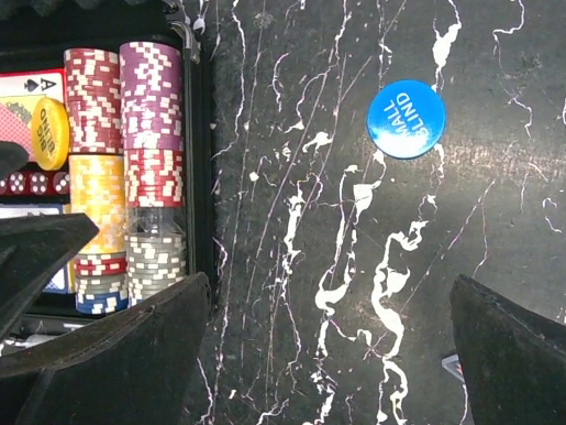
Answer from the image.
[INFO] sideways alignment to the yellow button at pixel (48, 126): Left by 19 cm
[INFO] the blue button at pixel (408, 116) left or right of hand: Right
[INFO] axial distance tip to the yellow button at pixel (48, 126): 16 cm
